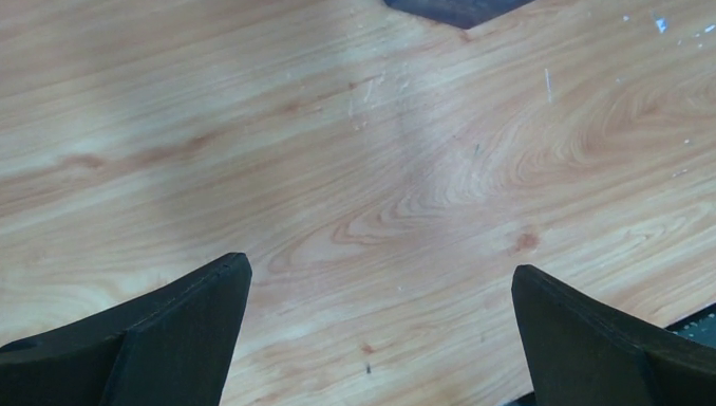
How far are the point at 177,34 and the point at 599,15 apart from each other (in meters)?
0.260

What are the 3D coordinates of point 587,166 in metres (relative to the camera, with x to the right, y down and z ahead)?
(0.160, -0.025, 0.309)

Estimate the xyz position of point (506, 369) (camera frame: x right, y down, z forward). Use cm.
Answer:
(10.9, 12.2, 32.5)

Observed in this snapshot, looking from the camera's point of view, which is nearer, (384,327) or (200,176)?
(200,176)

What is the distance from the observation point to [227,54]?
0.255m

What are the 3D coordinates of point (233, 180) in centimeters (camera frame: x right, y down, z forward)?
(-7.1, -1.3, 26.8)

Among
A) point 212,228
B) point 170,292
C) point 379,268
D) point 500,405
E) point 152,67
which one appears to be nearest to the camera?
point 170,292

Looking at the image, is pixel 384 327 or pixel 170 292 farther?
pixel 384 327

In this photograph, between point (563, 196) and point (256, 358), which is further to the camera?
point (563, 196)

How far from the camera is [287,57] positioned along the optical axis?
0.261 m

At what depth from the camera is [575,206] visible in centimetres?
31.2

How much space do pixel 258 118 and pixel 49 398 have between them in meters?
0.214

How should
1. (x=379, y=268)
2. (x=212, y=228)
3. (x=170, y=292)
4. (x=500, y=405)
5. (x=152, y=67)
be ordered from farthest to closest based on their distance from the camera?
1. (x=500, y=405)
2. (x=379, y=268)
3. (x=212, y=228)
4. (x=152, y=67)
5. (x=170, y=292)

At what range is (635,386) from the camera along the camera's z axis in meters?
0.072

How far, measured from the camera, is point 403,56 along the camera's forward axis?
0.896 ft

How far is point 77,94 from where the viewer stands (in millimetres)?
245

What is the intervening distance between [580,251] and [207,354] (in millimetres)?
283

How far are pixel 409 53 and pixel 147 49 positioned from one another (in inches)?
5.70

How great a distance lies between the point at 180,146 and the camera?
259mm

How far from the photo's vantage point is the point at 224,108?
26.0cm

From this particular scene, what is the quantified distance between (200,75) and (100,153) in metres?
0.068

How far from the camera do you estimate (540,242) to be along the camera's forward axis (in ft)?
1.025

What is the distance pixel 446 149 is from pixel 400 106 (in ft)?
0.132
